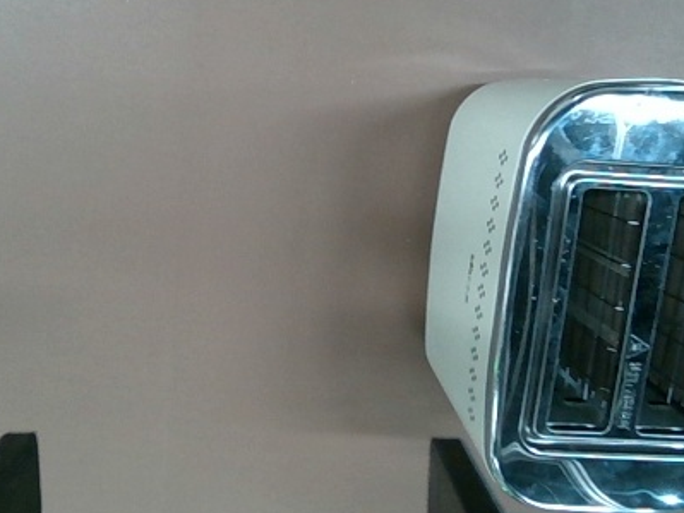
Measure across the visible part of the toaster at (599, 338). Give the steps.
Physical size: about 24.2 cm
Endpoints: (578, 508), (631, 80)
Size in pixels = sqrt((631 - 578)^2 + (508 - 80)^2) = 431 px
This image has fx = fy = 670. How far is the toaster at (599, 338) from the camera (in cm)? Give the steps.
Depth = focal length * physical size / size in pixels = 670 * 24.2 / 431 = 37.6 cm
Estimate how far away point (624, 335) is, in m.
0.36
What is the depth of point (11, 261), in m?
0.53
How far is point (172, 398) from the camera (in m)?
0.55
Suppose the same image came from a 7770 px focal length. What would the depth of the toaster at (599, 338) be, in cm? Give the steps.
Depth = focal length * physical size / size in pixels = 7770 * 24.2 / 431 = 436.3 cm
